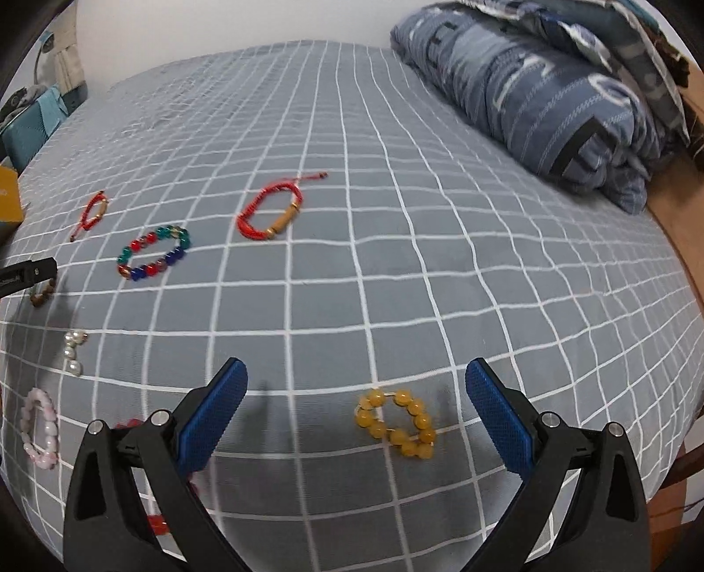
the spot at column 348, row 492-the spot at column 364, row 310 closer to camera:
The spot at column 348, row 492.
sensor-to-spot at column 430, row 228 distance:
225 mm.
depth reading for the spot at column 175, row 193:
228 mm.
